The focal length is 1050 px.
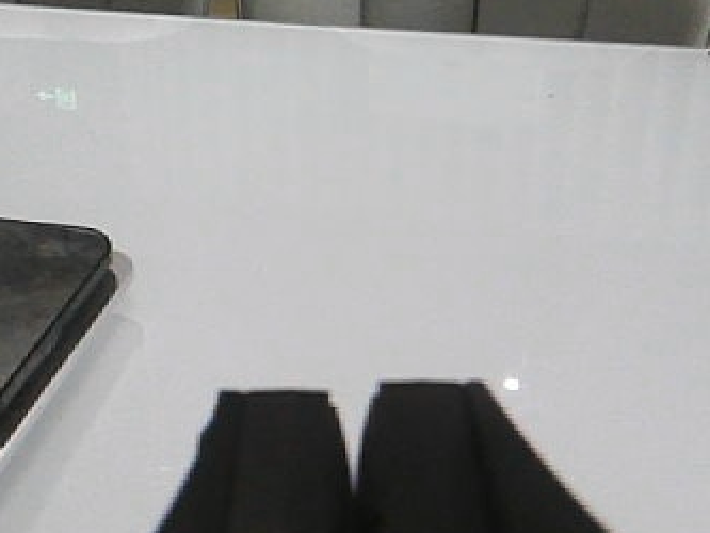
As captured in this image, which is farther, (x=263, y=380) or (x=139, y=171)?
(x=139, y=171)

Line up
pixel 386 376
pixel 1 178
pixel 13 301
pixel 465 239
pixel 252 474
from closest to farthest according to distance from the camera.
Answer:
pixel 252 474, pixel 13 301, pixel 386 376, pixel 465 239, pixel 1 178

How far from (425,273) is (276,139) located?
18.4 cm

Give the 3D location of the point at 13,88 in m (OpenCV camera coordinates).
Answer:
(-0.241, -0.125, 0.729)

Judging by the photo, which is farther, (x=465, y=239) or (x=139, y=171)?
(x=139, y=171)

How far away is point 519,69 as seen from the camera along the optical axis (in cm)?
78.5

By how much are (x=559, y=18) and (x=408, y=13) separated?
16.4 centimetres

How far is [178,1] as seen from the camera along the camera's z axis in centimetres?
107.3

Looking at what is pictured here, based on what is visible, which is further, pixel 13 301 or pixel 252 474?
pixel 13 301

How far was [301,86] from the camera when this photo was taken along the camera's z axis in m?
0.745

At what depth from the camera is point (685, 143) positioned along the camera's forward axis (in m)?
0.668

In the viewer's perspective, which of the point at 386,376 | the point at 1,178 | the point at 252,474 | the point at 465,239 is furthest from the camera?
the point at 1,178

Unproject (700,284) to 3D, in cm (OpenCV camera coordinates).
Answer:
(16.8, 0.8, 51.9)

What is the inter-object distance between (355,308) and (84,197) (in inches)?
7.39

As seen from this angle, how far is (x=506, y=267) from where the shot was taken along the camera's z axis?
0.529 m

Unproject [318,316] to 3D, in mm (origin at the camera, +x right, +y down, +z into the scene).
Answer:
(-17, 23, 483)

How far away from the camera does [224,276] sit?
51.3 centimetres

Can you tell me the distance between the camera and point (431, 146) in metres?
0.659

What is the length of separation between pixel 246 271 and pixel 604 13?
0.672m

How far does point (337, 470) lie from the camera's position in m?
0.100

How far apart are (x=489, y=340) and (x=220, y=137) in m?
0.265

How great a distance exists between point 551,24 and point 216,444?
41.72 inches

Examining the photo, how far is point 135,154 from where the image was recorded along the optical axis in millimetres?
636
